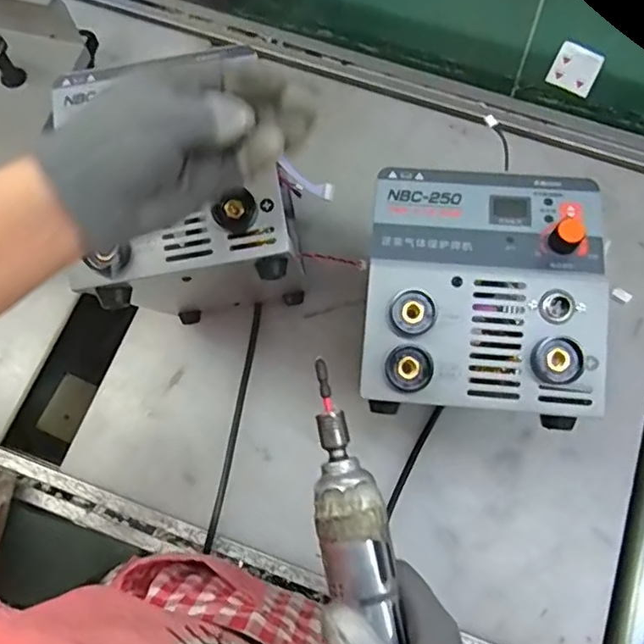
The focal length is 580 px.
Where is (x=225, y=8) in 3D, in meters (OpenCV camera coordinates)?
(-0.135, -0.442, 0.813)

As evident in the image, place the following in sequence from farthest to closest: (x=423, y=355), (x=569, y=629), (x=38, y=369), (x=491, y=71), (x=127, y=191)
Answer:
(x=491, y=71), (x=38, y=369), (x=569, y=629), (x=423, y=355), (x=127, y=191)

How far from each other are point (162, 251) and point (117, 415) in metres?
0.308

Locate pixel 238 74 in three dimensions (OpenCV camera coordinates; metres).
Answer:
(-0.046, -0.136, 0.317)

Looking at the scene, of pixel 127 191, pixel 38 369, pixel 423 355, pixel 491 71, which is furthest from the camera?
pixel 491 71

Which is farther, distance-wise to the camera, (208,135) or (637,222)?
(637,222)

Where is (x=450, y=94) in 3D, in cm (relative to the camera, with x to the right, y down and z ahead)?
(17.3, -30.7, 77.9)

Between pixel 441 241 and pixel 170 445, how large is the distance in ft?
1.301

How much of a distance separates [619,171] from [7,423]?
2.615ft

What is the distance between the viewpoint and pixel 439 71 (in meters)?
0.787

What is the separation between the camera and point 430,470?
0.618m

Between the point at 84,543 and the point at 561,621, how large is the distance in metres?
0.495

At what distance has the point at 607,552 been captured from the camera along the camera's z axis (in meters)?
0.603

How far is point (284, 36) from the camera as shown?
80.1cm

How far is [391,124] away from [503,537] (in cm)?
52.8

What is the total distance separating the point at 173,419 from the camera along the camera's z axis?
0.644 meters

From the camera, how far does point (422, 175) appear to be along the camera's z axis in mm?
410

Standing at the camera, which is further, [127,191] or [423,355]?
[423,355]

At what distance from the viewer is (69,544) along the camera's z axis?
594mm

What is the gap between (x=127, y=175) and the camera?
10.75 inches

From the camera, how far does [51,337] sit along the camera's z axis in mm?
666

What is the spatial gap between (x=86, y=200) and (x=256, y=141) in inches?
3.64

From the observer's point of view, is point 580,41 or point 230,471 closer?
point 230,471
